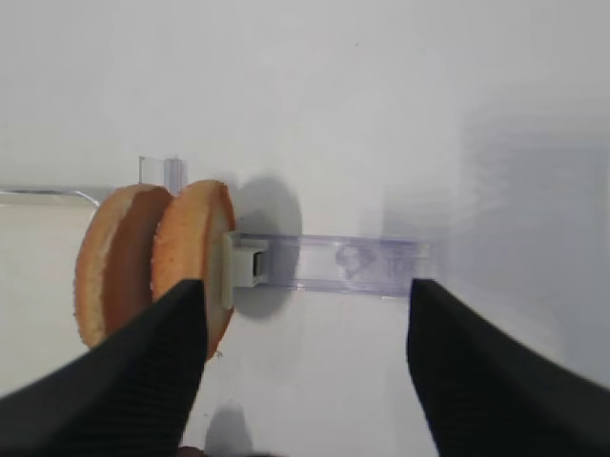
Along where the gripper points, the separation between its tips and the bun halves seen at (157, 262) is 8 cm.
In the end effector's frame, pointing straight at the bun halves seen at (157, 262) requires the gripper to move down.
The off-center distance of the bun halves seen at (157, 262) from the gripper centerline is 7 cm to the left.
